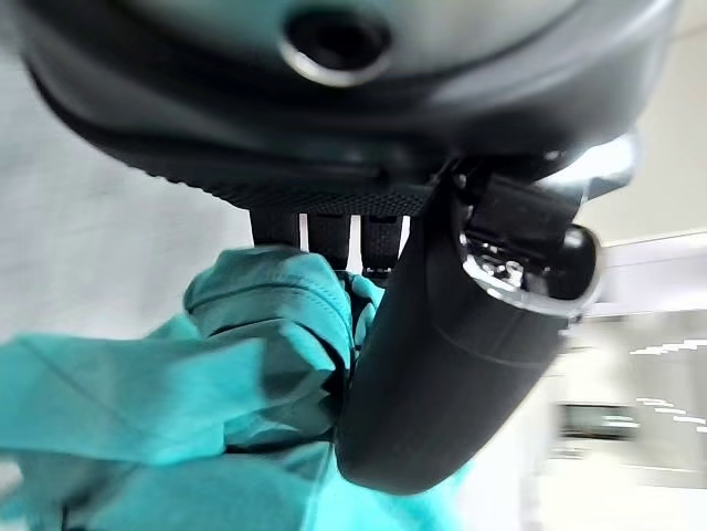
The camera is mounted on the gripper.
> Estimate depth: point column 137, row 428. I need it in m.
0.089 m
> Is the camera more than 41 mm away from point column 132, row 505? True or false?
True
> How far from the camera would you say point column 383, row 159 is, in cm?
7.0 cm
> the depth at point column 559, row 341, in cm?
6.6 cm
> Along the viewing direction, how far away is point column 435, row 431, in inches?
3.2 in
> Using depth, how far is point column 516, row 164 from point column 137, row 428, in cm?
11.3 cm
